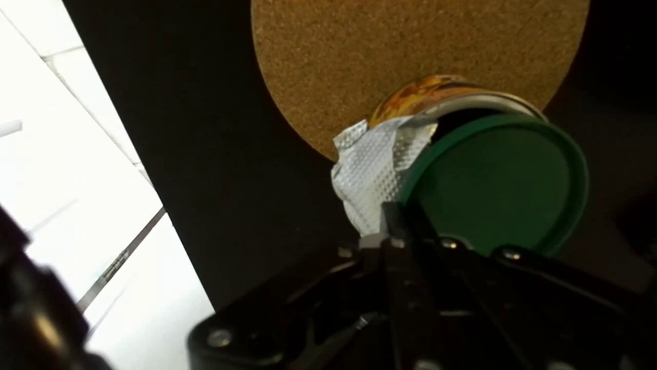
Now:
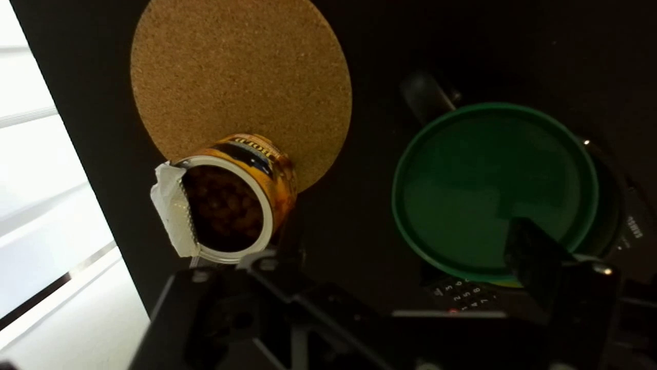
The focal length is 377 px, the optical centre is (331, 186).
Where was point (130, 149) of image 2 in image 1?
[235, 131]
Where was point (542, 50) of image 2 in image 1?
out of view
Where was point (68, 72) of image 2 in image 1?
[134, 21]
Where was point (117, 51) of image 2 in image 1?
out of view
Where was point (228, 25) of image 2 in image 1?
out of view
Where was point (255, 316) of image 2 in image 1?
on the gripper
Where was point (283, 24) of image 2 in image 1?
out of view
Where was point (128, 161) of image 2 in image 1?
[230, 151]
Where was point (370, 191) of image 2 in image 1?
[587, 134]
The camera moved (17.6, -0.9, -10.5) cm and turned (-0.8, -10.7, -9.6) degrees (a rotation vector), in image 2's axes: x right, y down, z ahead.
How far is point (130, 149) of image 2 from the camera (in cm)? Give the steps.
Same point in image 1: (235, 131)
Lens distortion: small
With the camera's turn undone = (235, 131) rotated by (0.8, 10.7, 9.6) degrees = (317, 118)
Shift in x = 317 - 130 = 187 px
Pixels from centre = 317 - 331 = -14 px
Depth = (focal length * move right - pixels from centre * move ahead) / shift = (377 * 17.6 - (-14) * (-10.5)) / 187 = (6635.2 - 147) / 187 = 6488.2 / 187 = 34.7 cm
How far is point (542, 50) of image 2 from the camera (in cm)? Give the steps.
Same point in image 1: out of view, so can't triangulate
Depth: about 24.2 cm
